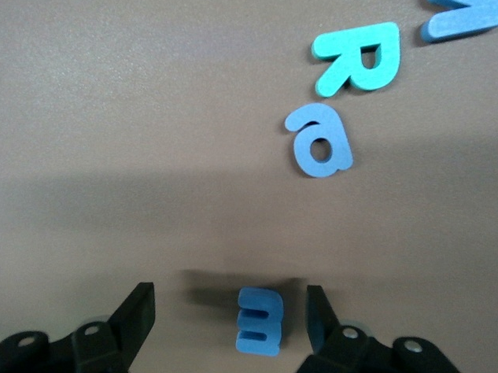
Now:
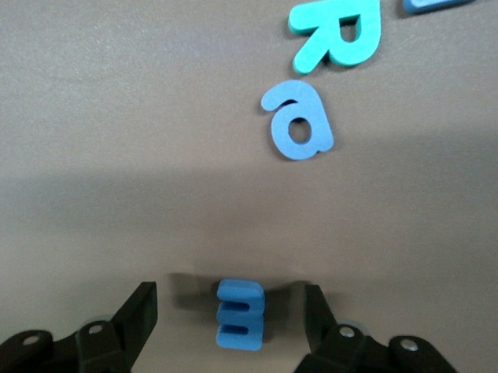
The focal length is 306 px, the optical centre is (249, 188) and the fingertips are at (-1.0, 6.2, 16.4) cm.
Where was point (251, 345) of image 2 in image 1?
[269, 351]
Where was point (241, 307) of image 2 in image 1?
[260, 315]
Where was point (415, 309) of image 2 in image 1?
[420, 312]
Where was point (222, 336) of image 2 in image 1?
[241, 341]
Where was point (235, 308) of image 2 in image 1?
[255, 316]
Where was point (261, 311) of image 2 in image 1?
[279, 319]
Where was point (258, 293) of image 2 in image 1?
[277, 302]
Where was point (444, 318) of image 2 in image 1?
[448, 321]
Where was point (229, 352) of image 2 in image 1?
[246, 356]
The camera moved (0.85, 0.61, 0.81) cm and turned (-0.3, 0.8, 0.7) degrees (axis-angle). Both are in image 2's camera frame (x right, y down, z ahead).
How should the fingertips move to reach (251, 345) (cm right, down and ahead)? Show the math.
Match in image 1: (269, 351)
Lens distortion: small
Corrected for the turn = (269, 351) rotated by (0.3, -0.8, -0.7) degrees = (267, 349)
Parallax in x = 267 - 251 = 16 px
Pixels from centre = 267 - 249 = 18 px
Depth = (focal length × move right - pixels from centre × move ahead) / parallax = (306 × 0.85 - 18 × 0.81) / 16 = (260.1 - 14.58) / 16 = 245.52 / 16 = 15.3 cm
Right of the camera = (x - centre x) × depth / focal length = (251 - 249) × 15.3 / 306 = 0.1 cm
Down from the camera = (y - centre y) × depth / focal length = (345 - 188) × 15.3 / 306 = 7.8 cm
From the fingertips = (right, down, depth) - fingertips = (0.1, 7.8, 15.3) - (-1.0, 6.2, 16.4) = (1.1, 1.6, -1.1) cm
Between the fingers? maybe
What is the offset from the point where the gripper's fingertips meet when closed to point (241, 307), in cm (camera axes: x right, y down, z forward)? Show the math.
Match in image 1: (260, 315)
Lens distortion: small
Corrected for the turn = (260, 315) rotated by (0.3, -0.8, -0.7) degrees = (257, 313)
Parallax in x = 257 - 241 = 16 px
Pixels from centre = 257 - 249 = 8 px
Depth = (focal length × move right - pixels from centre × move ahead) / parallax = (306 × 0.85 - 8 × 0.81) / 16 = (260.1 - 6.48) / 16 = 253.62 / 16 = 15.9 cm
Right of the camera = (x - centre x) × depth / focal length = (241 - 249) × 15.9 / 306 = -0.4 cm
Down from the camera = (y - centre y) × depth / focal length = (307 - 188) × 15.9 / 306 = 6.2 cm
From the fingertips = (right, down, depth) - fingertips = (-0.4, 6.2, 15.9) - (-1.0, 6.2, 16.4) = (0.6, 0.0, -0.5) cm
Between the fingers? yes
